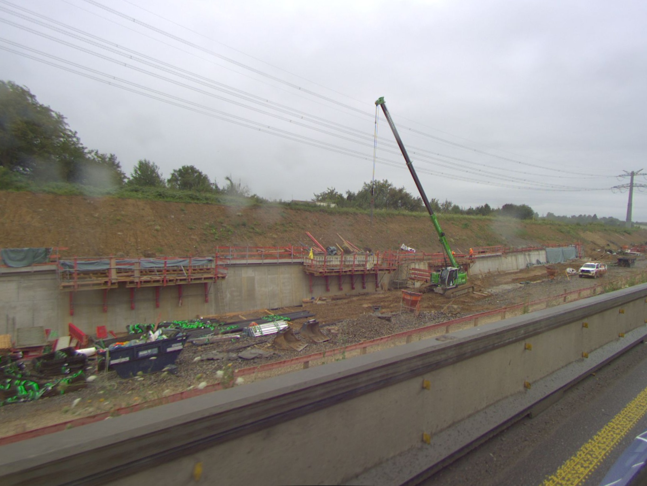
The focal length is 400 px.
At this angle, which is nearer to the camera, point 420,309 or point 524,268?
point 420,309

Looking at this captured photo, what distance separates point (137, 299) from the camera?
29859 millimetres

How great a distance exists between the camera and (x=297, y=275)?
1523 inches

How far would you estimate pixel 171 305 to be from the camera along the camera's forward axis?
3125 centimetres

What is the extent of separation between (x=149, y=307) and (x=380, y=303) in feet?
59.4

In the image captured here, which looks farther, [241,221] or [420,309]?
[241,221]

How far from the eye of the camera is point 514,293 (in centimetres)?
3968

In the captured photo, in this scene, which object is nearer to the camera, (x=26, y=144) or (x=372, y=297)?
(x=372, y=297)

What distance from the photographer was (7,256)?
82.5 ft

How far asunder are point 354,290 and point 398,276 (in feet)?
23.9

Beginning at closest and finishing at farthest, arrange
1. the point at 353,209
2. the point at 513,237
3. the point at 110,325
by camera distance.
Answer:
the point at 110,325, the point at 353,209, the point at 513,237

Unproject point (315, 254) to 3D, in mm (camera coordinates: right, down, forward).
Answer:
(-799, 1195, 43127)

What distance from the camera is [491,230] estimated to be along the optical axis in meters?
75.3

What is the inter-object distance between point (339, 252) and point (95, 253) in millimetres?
23980

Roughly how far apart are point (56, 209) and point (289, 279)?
2077 centimetres

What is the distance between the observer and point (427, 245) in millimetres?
57696

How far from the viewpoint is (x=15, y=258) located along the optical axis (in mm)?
25383

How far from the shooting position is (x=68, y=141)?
1801 inches

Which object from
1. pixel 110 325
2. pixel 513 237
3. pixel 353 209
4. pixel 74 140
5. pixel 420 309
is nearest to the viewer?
pixel 110 325

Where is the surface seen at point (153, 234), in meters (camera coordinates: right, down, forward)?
(-15.02, -0.76, 35.69)

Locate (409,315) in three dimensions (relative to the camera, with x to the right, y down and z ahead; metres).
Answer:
(6.21, 5.05, 28.99)

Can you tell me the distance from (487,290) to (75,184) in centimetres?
4471

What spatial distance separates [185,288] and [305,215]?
2194cm
